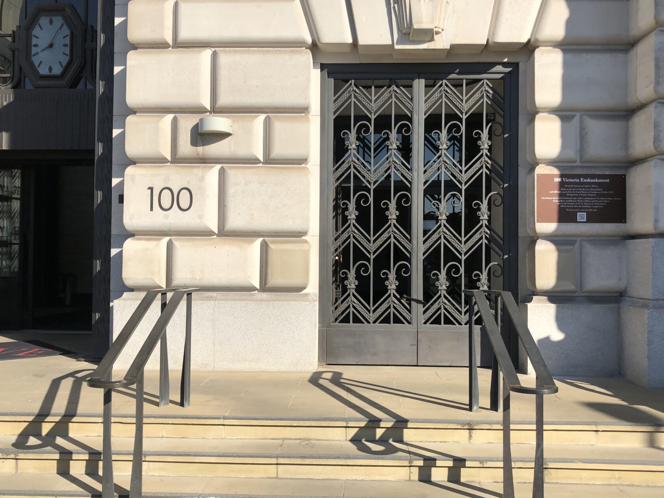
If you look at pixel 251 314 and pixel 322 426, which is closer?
pixel 322 426

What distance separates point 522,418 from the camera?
4.63 m

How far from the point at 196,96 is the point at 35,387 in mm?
3384

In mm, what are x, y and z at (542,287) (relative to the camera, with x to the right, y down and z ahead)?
(2247, 409, 6250)

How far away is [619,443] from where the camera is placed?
4460mm

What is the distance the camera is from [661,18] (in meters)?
5.83

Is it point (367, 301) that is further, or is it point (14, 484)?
point (367, 301)

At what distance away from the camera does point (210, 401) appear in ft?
16.6

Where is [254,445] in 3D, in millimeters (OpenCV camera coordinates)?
(-588, 1483, 4408)

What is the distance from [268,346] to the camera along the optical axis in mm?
6342

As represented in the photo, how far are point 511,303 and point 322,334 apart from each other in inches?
110

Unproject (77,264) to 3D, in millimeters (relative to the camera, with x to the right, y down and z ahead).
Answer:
(-5826, 354, 13363)

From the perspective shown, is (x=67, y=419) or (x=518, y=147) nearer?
(x=67, y=419)

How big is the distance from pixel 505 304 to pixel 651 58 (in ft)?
11.0

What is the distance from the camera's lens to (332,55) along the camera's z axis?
22.1 feet

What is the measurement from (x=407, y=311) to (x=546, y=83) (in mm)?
2923

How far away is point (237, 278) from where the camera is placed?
639 cm

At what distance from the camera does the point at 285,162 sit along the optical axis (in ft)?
21.3

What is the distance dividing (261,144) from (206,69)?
1.03 metres

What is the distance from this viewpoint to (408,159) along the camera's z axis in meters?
6.83

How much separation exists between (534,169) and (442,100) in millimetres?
1318
